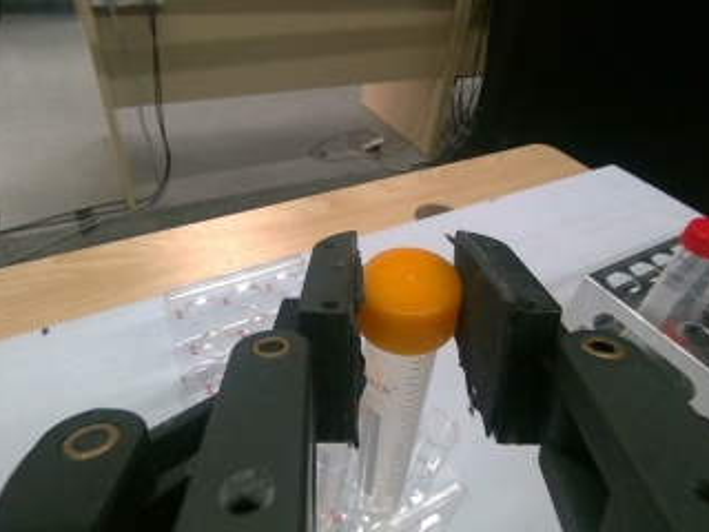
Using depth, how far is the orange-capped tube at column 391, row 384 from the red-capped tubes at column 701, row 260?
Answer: 21.3 centimetres
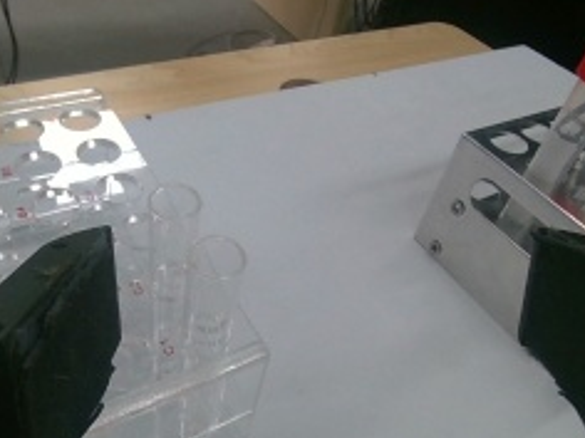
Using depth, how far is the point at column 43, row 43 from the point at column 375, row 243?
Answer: 183.8 centimetres
